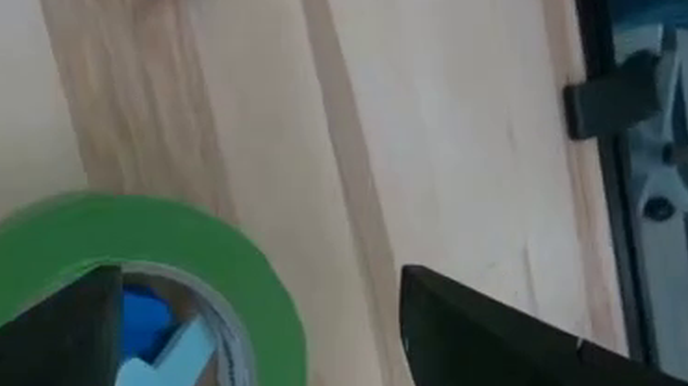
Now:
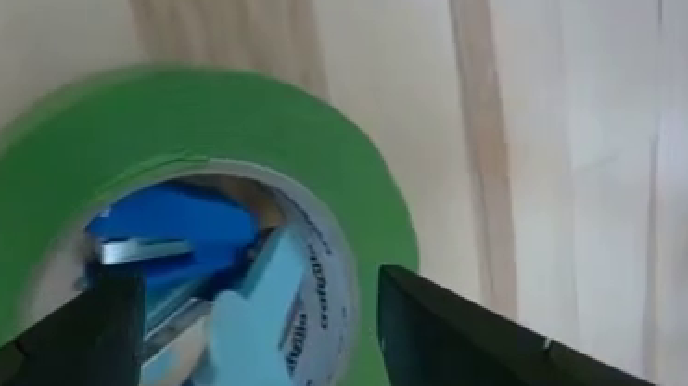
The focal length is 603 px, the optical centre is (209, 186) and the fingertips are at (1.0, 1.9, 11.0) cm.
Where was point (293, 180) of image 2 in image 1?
[200, 280]
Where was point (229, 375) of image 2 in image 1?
out of view
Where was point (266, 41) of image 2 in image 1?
[184, 176]
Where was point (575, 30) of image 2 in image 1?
[443, 166]
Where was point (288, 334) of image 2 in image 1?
out of view
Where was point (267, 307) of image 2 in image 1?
[175, 377]
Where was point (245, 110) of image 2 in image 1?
[161, 227]
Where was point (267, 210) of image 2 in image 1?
[182, 303]
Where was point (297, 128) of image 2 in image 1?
[202, 241]
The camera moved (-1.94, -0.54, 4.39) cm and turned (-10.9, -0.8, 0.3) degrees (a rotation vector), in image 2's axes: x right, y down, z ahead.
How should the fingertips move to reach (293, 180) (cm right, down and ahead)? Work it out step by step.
Match in image 1: (200, 280)
Lens distortion: small
Without the rotation = (200, 280) rotated by (10.9, 0.8, -0.3) degrees = (209, 165)
Parallax in x = 209 - 293 = -84 px
Pixels from centre = 209 - 209 = 0 px
Depth = (focal length * move right - pixels from centre * move ahead) / parallax = (603 * (-1.94) - 0 * 4.39) / (-84) = (-1169.82 - 0) / (-84) = -1169.82 / (-84) = 13.9 cm
Right of the camera = (x - centre x) * depth / focal length = (293 - 209) * 13.9 / 603 = 1.9 cm
Down from the camera = (y - centre y) * depth / focal length = (180 - 186) * 13.9 / 603 = -0.1 cm
From the fingertips = (right, down, depth) - fingertips = (1.9, -0.1, 13.9) - (1.0, 1.9, 11.0) = (0.9, -2.0, 2.9) cm
Would closing now pinch that exact spot? no
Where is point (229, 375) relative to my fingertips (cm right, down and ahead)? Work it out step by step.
Match in image 1: out of view, so can't triangulate
Depth by eye ≈ 12.0 cm
Right of the camera = (x - centre x) * depth / focal length = (229 - 209) * 12.0 / 603 = 0.4 cm
Down from the camera = (y - centre y) * depth / focal length = (375 - 186) * 12.0 / 603 = 3.8 cm
From the fingertips = (right, down, depth) - fingertips = (0.4, 3.8, 12.0) - (1.0, 1.9, 11.0) = (-0.6, 1.9, 1.0) cm
Would closing now pinch that exact spot? no
